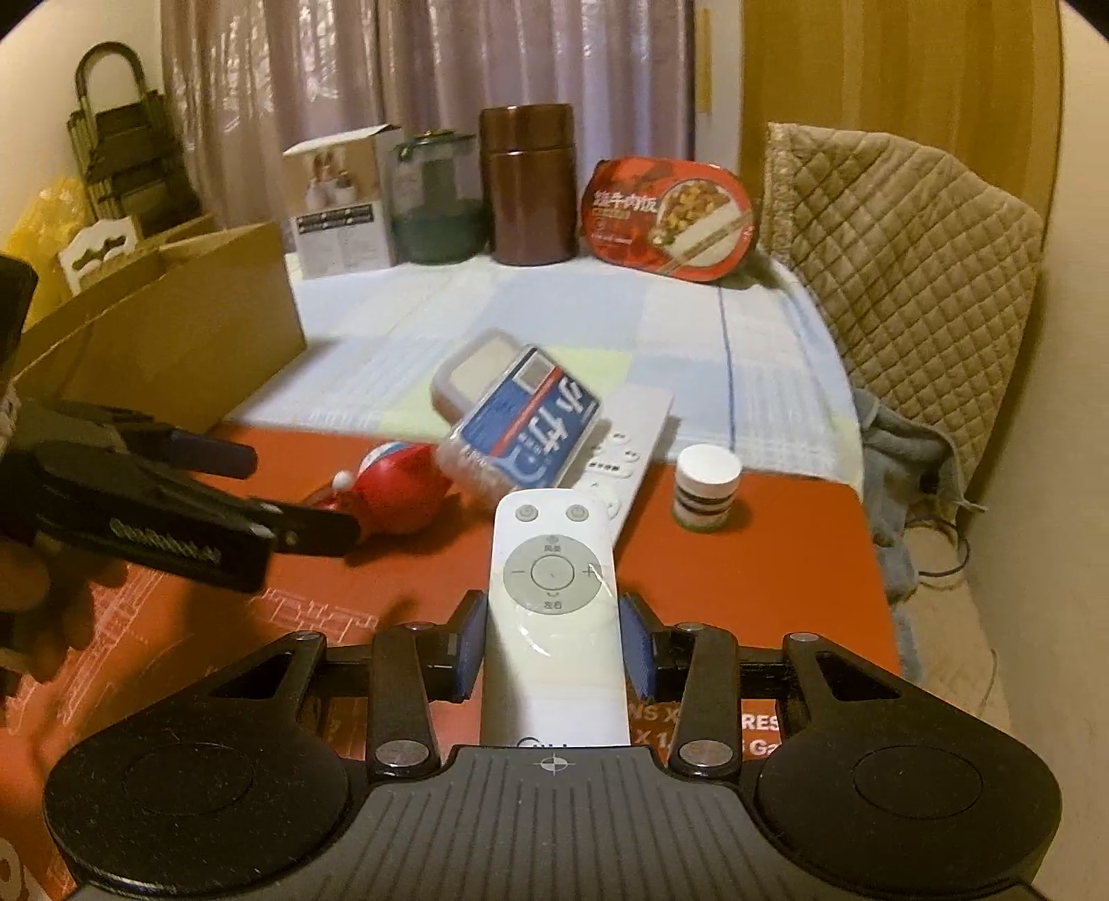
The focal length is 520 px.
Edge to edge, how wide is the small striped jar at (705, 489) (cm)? 3.0 cm.
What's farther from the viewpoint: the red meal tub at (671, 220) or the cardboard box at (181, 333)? The red meal tub.
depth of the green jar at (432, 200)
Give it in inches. 21.3 in.
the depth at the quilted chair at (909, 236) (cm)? 47.1 cm.
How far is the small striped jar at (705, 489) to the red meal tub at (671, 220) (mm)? 382 mm.
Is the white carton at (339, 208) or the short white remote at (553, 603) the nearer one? The short white remote.
